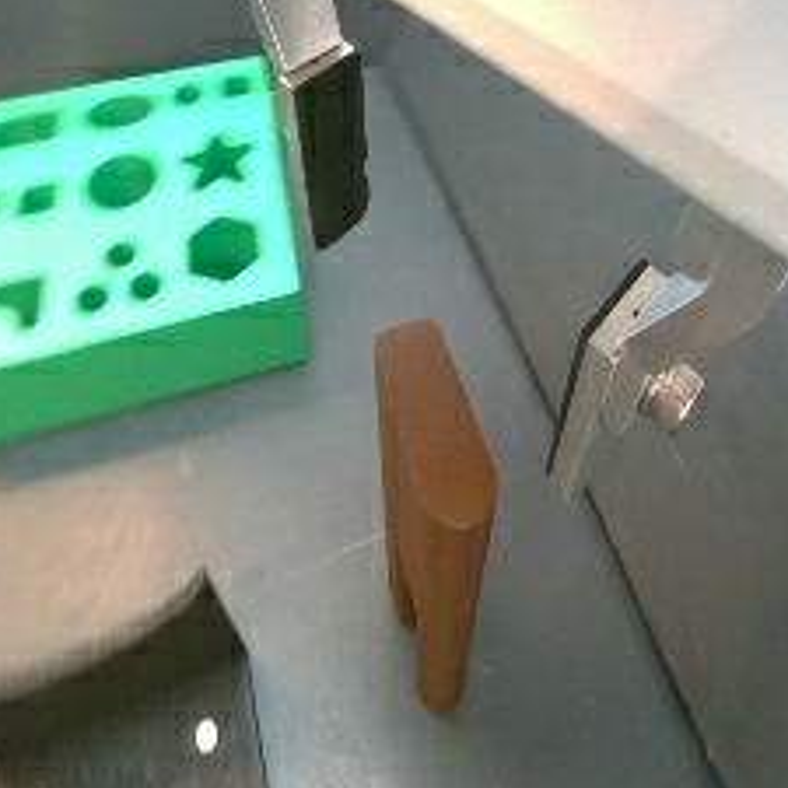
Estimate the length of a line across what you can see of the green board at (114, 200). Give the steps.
Physical size ≈ 23.0 cm
Endpoints: (96, 86), (147, 401)
Size in pixels = √((147 − 96)² + (401 − 86)²) = 319 px
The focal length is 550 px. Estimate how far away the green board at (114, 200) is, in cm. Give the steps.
Distance = focal length × physical size / size in pixels = 550 × 23.0 / 319 = 39.7 cm
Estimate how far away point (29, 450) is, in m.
0.35
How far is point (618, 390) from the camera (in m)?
0.11
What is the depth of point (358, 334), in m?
0.39
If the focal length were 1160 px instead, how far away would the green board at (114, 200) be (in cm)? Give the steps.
Distance = focal length × physical size / size in pixels = 1160 × 23.0 / 319 = 83.6 cm
